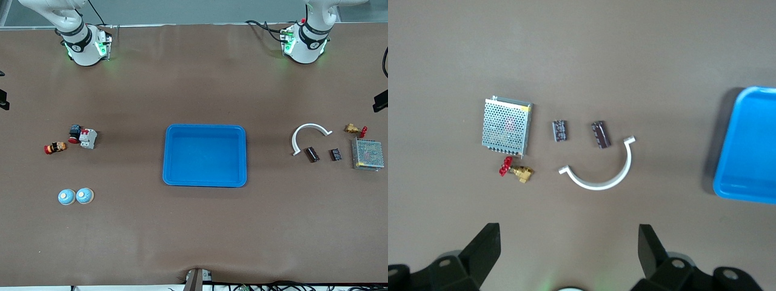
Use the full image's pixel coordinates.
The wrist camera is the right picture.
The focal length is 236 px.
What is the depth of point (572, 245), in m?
0.652
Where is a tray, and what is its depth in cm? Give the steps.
Position in the image: (751, 145)
Endpoints: (744, 89), (744, 200)
Size in pixels = 200 - 89 = 111 px
Real size ≈ 26.3 cm
Distance from the camera = focal length × real size / size in pixels = 236 × 26.3 / 111 = 55.9 cm
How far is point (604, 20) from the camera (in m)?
0.506
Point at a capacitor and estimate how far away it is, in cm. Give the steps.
Position in the image: (600, 134)
Endpoints: (596, 121), (605, 147)
Size in pixels = √((605 - 596)² + (147 - 121)²) = 28 px
Real size ≈ 6.5 cm
Distance from the camera = focal length × real size / size in pixels = 236 × 6.5 / 28 = 54.8 cm
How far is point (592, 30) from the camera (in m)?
0.512
